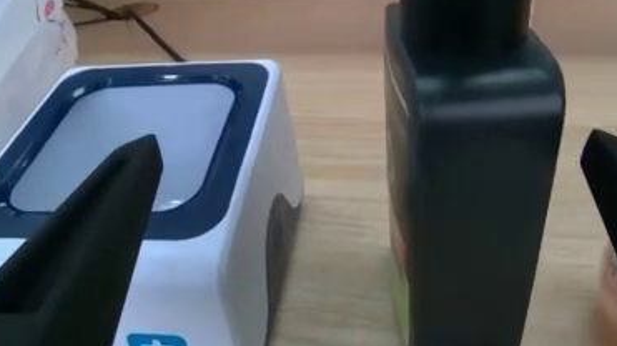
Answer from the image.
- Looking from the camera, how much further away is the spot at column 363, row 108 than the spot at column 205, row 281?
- 17.9 cm.
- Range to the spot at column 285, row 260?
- 20.9 cm.
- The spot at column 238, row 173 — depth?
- 16.5 cm.
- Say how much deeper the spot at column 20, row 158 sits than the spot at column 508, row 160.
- 7.0 cm.
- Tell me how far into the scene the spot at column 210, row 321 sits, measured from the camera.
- 14.8 cm.
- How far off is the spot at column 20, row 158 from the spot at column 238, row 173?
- 8.1 cm.
